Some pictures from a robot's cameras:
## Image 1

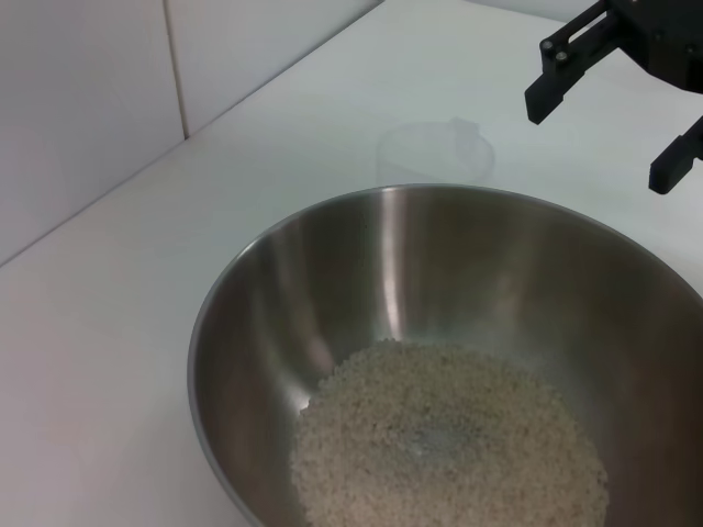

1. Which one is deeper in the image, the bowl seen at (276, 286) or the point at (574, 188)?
The point at (574, 188)
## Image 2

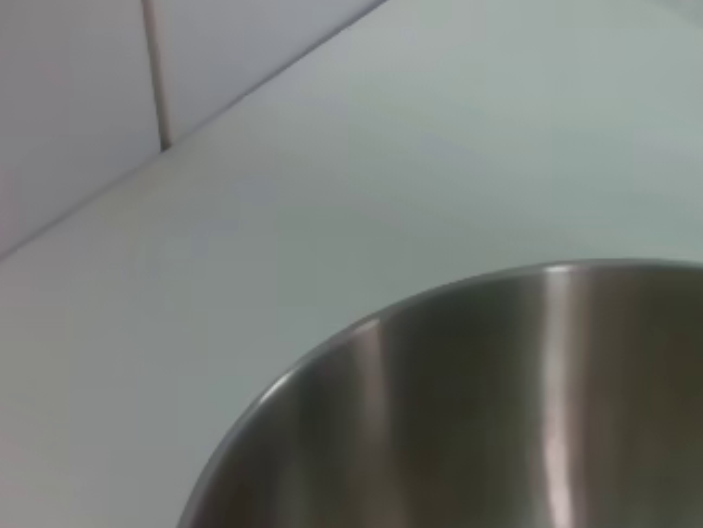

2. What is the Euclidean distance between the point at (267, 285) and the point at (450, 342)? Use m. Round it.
Roughly 0.15 meters
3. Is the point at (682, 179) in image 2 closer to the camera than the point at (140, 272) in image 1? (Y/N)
N
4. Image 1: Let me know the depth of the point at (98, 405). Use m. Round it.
Roughly 0.35 meters
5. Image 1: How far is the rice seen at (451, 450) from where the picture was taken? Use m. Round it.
Roughly 0.33 meters
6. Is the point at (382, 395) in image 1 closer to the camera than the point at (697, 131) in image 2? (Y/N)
Y
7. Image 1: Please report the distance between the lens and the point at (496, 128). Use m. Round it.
Roughly 0.56 meters
